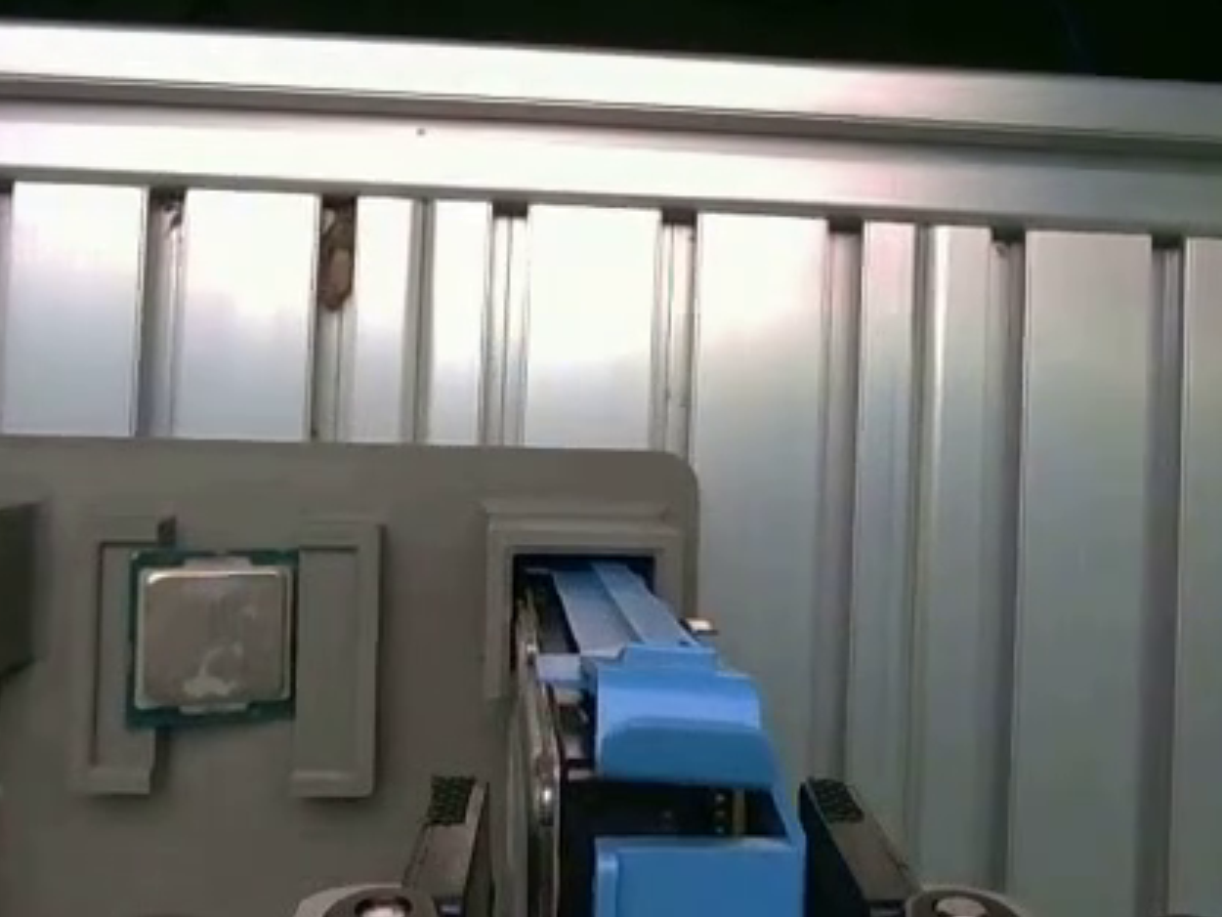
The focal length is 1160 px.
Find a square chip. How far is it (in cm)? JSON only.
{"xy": [212, 610], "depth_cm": 25.0}
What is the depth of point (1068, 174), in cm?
28.0
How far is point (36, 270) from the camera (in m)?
0.268
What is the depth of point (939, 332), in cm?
27.8
